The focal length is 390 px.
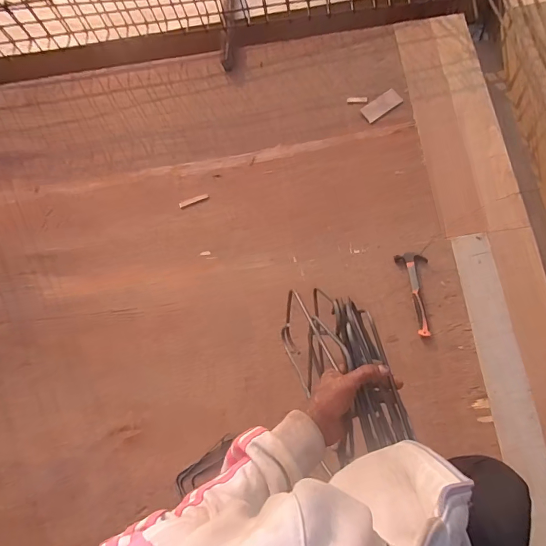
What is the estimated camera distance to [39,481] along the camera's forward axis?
1.470 m

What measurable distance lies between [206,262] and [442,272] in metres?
0.955

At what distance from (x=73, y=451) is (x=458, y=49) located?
2.249m

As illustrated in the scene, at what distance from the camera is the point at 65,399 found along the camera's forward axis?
1606 millimetres

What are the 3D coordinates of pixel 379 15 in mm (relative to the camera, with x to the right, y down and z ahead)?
(512, -1225, 1846)

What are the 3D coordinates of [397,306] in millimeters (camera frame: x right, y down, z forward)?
(471, 127, 1420)

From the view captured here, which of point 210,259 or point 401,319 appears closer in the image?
point 401,319

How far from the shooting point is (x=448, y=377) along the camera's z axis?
131.8 cm

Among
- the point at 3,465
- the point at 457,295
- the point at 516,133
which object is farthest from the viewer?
the point at 516,133

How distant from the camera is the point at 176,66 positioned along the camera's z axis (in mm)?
2030

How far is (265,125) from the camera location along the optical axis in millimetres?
1865

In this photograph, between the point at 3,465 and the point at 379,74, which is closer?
the point at 3,465

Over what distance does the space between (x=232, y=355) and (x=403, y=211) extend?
88.1cm

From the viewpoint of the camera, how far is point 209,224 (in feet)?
5.739

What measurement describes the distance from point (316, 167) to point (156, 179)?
725 mm

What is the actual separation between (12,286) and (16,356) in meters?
0.305

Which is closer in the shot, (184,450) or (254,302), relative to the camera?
(184,450)

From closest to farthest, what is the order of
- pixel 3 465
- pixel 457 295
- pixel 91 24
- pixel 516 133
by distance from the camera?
pixel 457 295 → pixel 3 465 → pixel 516 133 → pixel 91 24

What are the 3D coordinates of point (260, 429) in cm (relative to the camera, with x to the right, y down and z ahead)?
(-1.3, 18.5, 46.0)

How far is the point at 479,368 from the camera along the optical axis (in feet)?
4.225

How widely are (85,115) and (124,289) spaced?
0.980 m

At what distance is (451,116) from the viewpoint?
1600mm

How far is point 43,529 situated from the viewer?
135.7cm
